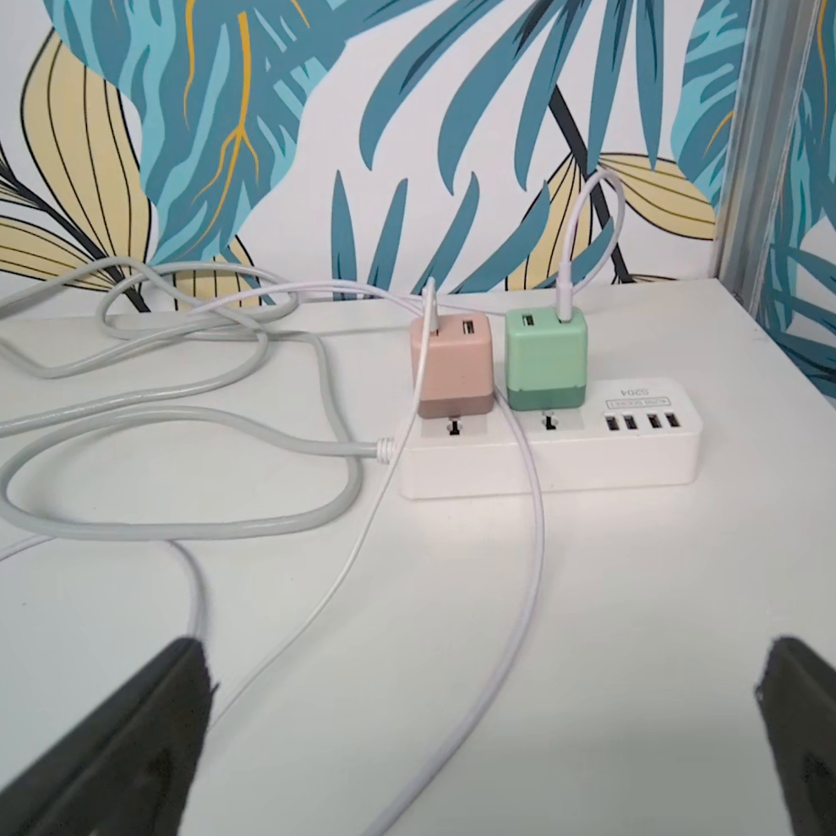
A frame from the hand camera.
Prompt: How far am I from the connector at <458, 383>, measured at the fingertips? (Unit: cm) A rough figure will do. Format: JSON
Response: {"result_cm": 20}

